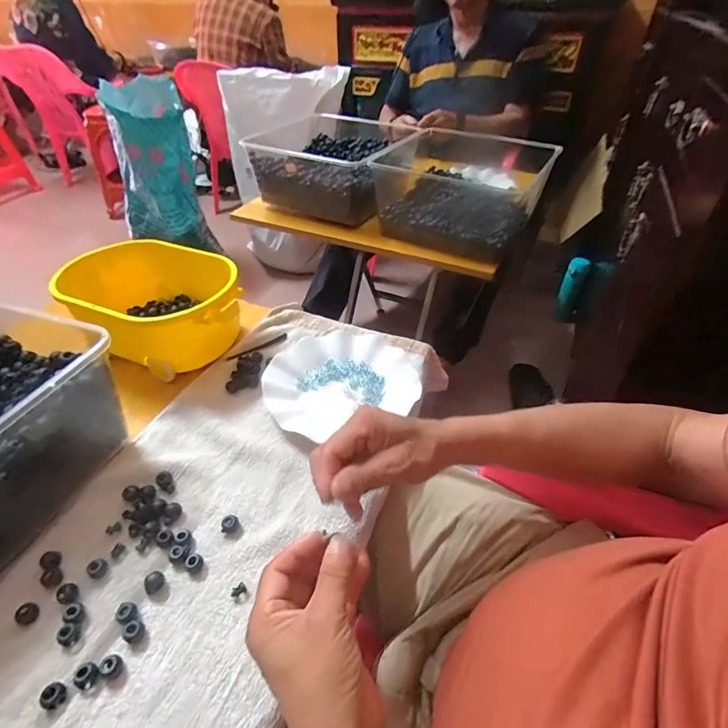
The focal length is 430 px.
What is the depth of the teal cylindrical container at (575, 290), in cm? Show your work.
Edge pixels: (583, 257), (560, 322)
Real span ≈ 20.1 cm
Span in pixels = √((583 - 560)² + (322 - 257)²) = 69 px
Depth = focal length · real span / span in pixels = 430 · 20.1 / 69 = 125.3 cm
